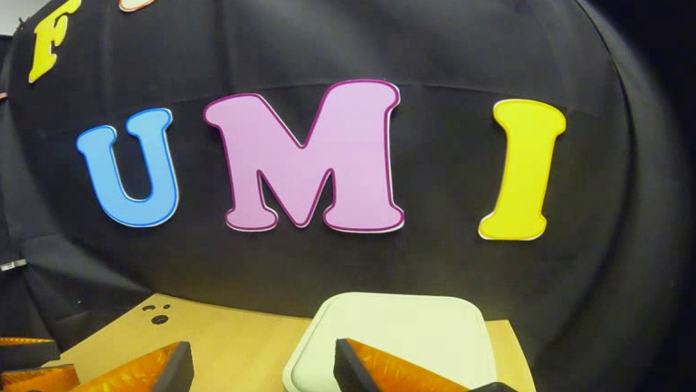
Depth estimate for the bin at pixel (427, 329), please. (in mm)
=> 282 millimeters
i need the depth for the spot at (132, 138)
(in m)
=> 0.494 meters
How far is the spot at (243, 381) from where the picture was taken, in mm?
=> 448 millimeters
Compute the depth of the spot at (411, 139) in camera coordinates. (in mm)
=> 480 millimeters
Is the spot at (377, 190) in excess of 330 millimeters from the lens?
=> Yes
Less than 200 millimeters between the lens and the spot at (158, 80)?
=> No
